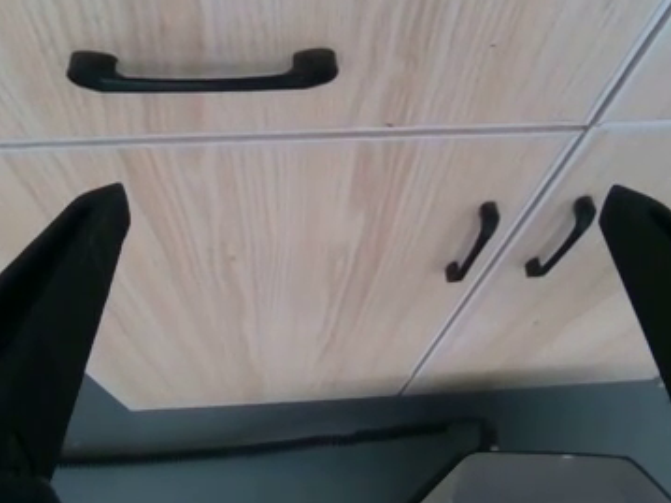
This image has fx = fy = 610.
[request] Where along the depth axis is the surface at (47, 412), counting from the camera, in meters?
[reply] The camera is separated from the surface at (47, 412) by 0.095 m.
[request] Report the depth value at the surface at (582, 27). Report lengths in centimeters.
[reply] The range from the camera to the surface at (582, 27) is 29.7 cm.
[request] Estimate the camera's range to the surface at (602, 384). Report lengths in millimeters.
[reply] From the lens, the surface at (602, 384) is about 1058 mm away.
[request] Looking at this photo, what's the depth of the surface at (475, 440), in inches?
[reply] The z-distance from the camera to the surface at (475, 440) is 39.6 in.
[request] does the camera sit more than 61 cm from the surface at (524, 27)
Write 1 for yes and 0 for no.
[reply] 0
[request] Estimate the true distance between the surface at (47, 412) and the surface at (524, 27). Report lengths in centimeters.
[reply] Taking depth into account, the surface at (47, 412) and the surface at (524, 27) are 27.4 cm apart.
